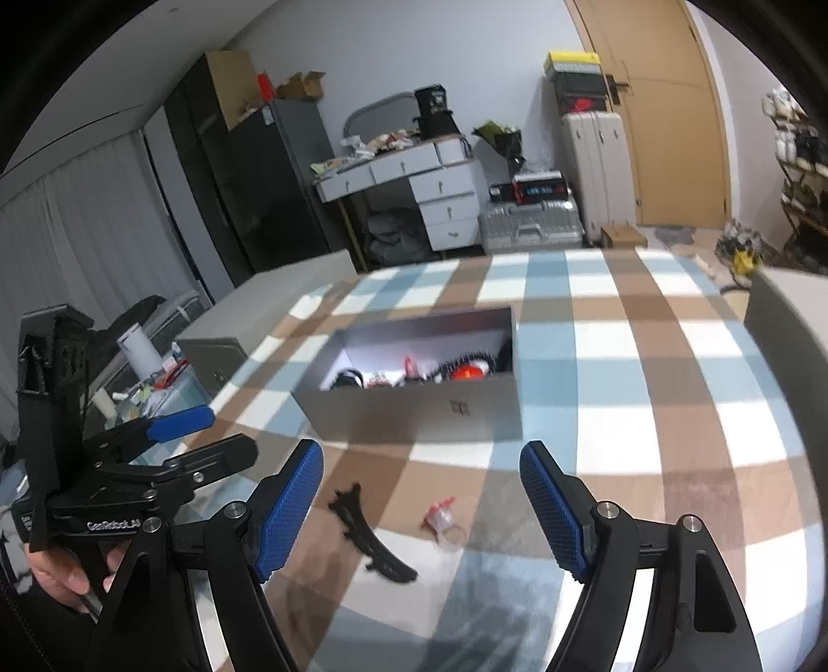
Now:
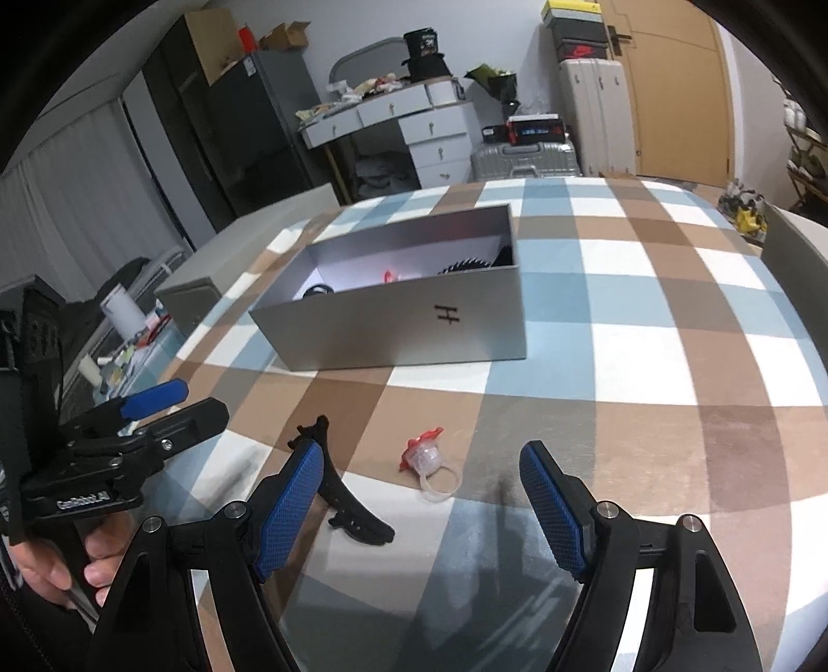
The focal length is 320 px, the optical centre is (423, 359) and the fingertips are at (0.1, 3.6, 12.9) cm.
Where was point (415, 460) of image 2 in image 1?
[434, 520]
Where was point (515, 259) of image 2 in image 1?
[515, 353]
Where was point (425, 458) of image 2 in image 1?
[442, 519]
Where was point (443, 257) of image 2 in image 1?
[455, 347]
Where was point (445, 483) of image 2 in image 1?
[456, 537]
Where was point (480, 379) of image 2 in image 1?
[484, 457]
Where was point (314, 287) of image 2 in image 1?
[345, 371]
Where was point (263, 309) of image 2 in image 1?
[303, 392]
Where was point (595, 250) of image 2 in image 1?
[588, 333]
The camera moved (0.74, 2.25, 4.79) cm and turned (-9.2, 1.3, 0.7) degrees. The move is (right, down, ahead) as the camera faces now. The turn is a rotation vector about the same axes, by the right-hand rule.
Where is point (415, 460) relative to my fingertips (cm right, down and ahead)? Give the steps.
Match in image 1: (434, 520)
Lens distortion: too large to triangulate
Depth by eye ≈ 14.5 cm
Right of the camera ≈ -0.4 cm
Down from the camera ≈ 4.8 cm
Offset = (right, down, depth) - fingertips = (-0.4, 4.8, 14.5) - (0.1, 3.6, 12.9) = (-0.5, 1.2, 1.6) cm
Between the fingers? maybe
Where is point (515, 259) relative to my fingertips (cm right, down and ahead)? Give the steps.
Match in image 1: (515, 353)
Lens distortion: too large to triangulate
Depth by eye ≈ 15.1 cm
Right of the camera ≈ 4.6 cm
Down from the camera ≈ -5.0 cm
Offset = (right, down, depth) - fingertips = (4.6, -5.0, 15.1) - (0.1, 3.6, 12.9) = (4.5, -8.6, 2.2) cm
Between the fingers? no
